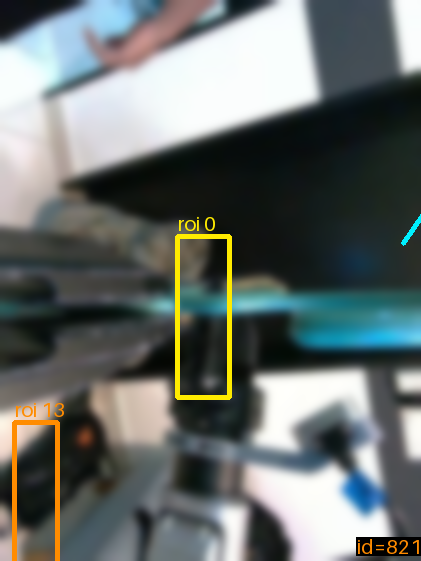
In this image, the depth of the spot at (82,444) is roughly 114 cm.
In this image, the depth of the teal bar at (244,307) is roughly 9 cm.
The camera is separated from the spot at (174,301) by 9 cm.
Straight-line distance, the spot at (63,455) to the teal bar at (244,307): 119 cm.
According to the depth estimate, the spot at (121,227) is 107 cm from the camera.
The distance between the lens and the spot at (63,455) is 107 cm.
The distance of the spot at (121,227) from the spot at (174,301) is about 103 cm.
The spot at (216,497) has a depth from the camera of 22 cm.
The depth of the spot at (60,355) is 7 cm.
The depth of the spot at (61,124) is 116 cm.
